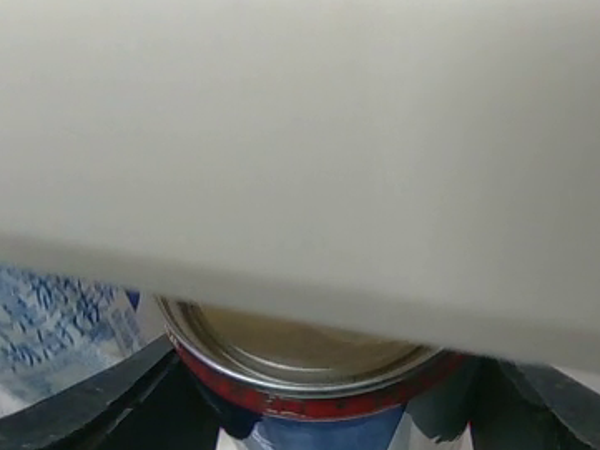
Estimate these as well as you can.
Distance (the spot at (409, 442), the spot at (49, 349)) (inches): 4.4
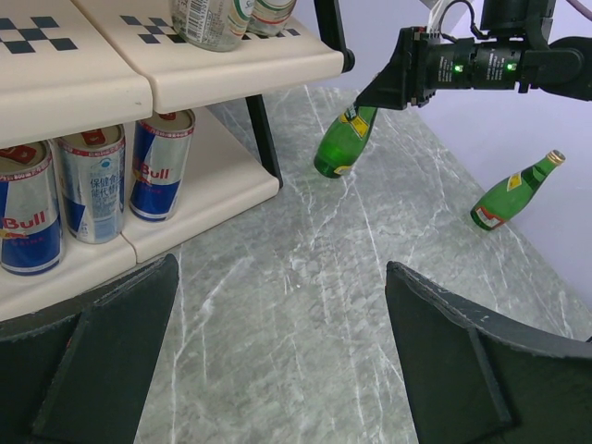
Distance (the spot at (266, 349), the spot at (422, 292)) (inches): 12.7
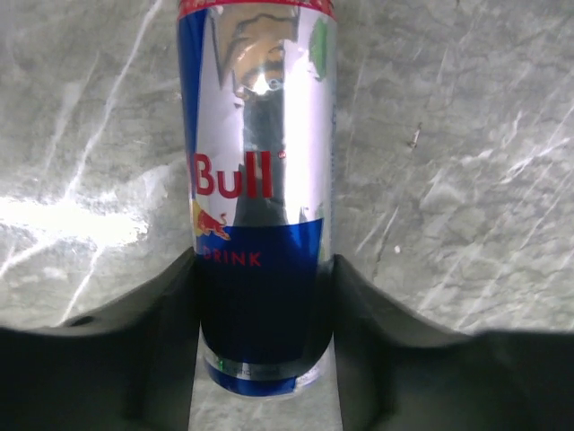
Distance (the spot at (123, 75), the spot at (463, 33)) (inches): 5.9
